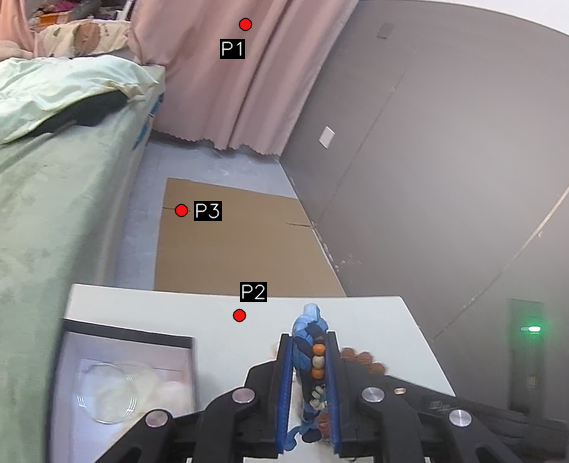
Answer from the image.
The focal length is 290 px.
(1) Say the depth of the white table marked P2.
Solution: ~295 mm
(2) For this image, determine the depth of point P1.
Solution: ~1174 mm
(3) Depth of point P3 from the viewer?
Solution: ~1124 mm
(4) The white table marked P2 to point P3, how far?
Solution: ~927 mm
